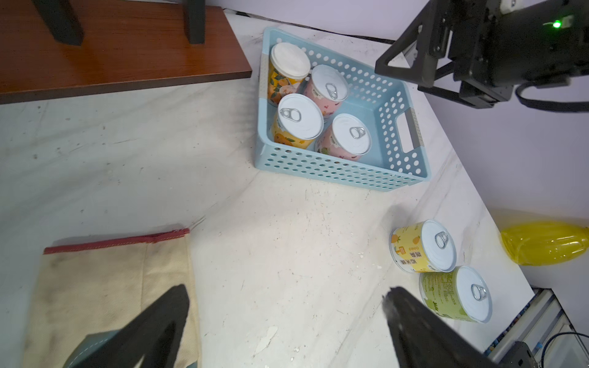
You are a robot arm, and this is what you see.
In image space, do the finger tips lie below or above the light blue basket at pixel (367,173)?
below

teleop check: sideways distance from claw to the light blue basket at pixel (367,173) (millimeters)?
121 mm to the right

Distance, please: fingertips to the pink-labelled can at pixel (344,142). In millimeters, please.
roughly 268 mm

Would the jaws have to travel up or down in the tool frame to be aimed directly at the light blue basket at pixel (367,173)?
down

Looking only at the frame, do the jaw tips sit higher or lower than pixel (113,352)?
higher

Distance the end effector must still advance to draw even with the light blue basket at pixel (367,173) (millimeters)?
roughly 232 mm

